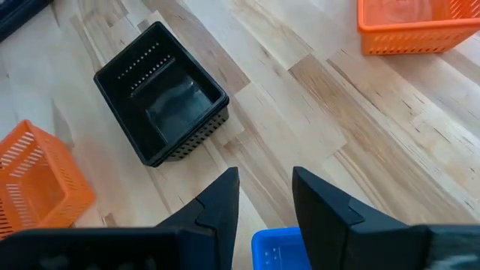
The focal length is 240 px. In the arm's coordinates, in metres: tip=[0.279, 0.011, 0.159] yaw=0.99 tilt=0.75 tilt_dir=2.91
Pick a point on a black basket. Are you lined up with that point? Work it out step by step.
Black basket: at (167, 100)
Going straight down, the gripper lands at: (301, 204)
Offset right in the image: about -0.177 m
Offset up in the image: about 0.144 m
Image right, in the arm's axes = (cos(yaw), sin(yaw)) = (cos(0.99), sin(0.99)) = (0.549, 0.836)
Image up, in the arm's axes = (-sin(yaw), cos(yaw)) = (-0.836, 0.549)
Move = offset right * image right + offset up * image up = -0.177 * (0.549, 0.836) + 0.144 * (-0.836, 0.549) = (-0.218, -0.069) m
New position = tip + move = (0.279, 0.011) + (-0.218, -0.069) = (0.061, -0.058) m
Length of the move = sqrt((-0.218)^2 + (-0.069)^2) = 0.229 m
Lined up (within 0.02 m)? 0.229 >= 0.02, so no
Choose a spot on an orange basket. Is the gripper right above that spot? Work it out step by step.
Orange basket: at (47, 196)
Going straight down, the gripper lands at: (301, 204)
Offset right in the image: about -0.362 m
Offset up in the image: about 0.014 m
Image right, in the arm's axes = (cos(yaw), sin(yaw)) = (cos(0.99), sin(0.99)) = (0.549, 0.836)
Image up, in the arm's axes = (-sin(yaw), cos(yaw)) = (-0.836, 0.549)
Move = offset right * image right + offset up * image up = -0.362 * (0.549, 0.836) + 0.014 * (-0.836, 0.549) = (-0.210, -0.295) m
New position = tip + move = (0.279, 0.011) + (-0.210, -0.295) = (0.069, -0.284) m
Length of the move = sqrt((-0.210)^2 + (-0.295)^2) = 0.362 m
Lined up (within 0.02 m)? 0.362 >= 0.02, so no
